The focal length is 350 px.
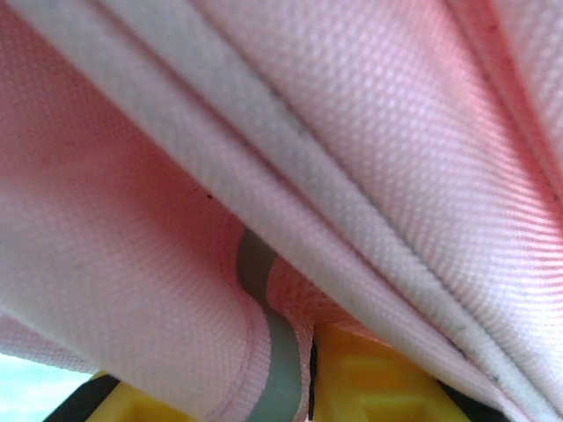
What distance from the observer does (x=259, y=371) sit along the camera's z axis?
65mm

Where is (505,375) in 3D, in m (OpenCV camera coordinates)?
(0.046, 0.033, 0.069)

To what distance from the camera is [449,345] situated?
0.066 metres

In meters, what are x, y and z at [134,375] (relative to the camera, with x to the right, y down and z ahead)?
(-0.024, 0.027, 0.057)

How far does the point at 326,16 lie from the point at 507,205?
0.045 meters

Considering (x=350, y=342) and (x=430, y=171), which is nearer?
(x=430, y=171)

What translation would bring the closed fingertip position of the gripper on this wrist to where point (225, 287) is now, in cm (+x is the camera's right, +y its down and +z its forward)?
(-1.1, -2.0, -2.6)

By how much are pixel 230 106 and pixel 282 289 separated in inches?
1.78

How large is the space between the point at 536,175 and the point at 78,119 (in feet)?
0.274

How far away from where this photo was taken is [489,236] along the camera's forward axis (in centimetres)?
6.0

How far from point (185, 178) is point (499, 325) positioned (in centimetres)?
6.7

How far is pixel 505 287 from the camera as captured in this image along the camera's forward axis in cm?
6.3

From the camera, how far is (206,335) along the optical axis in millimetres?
61

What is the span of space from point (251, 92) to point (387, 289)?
0.041m

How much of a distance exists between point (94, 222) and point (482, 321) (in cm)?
7.3

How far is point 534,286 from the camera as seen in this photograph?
0.065m

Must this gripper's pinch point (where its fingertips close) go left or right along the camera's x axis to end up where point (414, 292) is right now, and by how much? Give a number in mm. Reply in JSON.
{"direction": "right", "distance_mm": 24}

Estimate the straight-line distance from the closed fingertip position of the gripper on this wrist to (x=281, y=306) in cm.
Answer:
1.9

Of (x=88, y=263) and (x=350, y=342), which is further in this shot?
(x=350, y=342)

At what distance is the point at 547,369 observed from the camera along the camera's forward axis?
2.79 inches

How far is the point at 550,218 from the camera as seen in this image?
65 millimetres

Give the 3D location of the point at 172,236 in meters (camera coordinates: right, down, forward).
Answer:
(-0.019, 0.004, 0.065)

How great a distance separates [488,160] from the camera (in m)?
0.059
